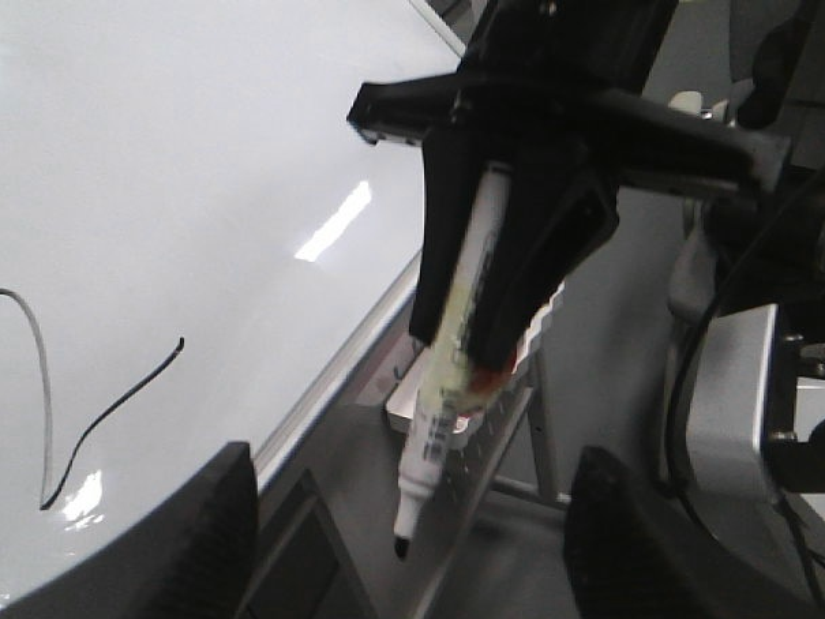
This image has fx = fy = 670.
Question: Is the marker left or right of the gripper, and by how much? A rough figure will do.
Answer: Right 11 mm

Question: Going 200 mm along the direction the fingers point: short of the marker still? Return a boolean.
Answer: False

